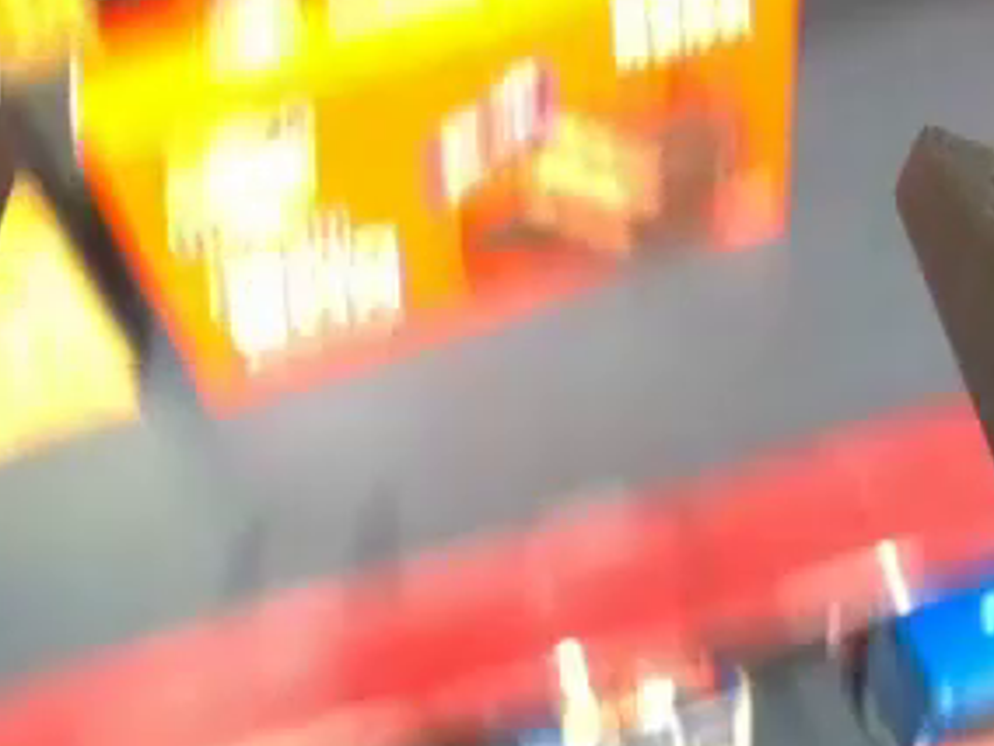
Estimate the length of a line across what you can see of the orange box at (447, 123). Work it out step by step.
Actual size ≈ 17.5 cm
Opposite edges: (115, 226), (797, 16)
Size in the image = sqrt((797 - 115)^2 + (226 - 16)^2) = 714 px
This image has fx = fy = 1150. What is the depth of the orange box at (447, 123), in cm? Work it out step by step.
Depth = focal length * actual size / size in the image = 1150 * 17.5 / 714 = 28.2 cm
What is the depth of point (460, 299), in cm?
32.5
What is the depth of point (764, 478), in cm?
27.7
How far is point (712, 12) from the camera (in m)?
0.275
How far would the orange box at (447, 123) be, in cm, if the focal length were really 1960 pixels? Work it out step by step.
Depth = focal length * actual size / size in the image = 1960 * 17.5 / 714 = 48.0 cm
